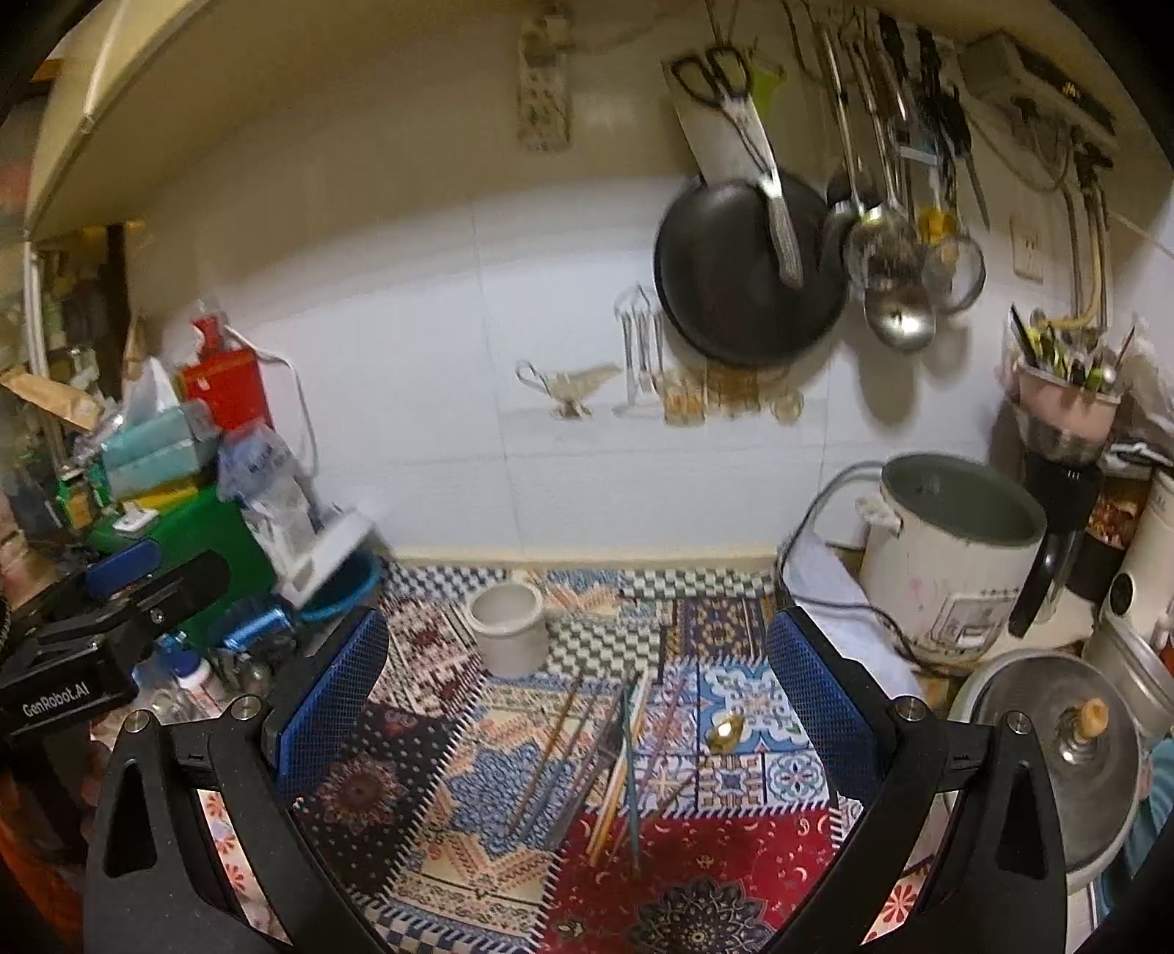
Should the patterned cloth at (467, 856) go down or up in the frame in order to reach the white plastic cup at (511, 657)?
up
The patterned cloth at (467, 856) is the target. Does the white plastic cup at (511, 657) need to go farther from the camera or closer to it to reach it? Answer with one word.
closer
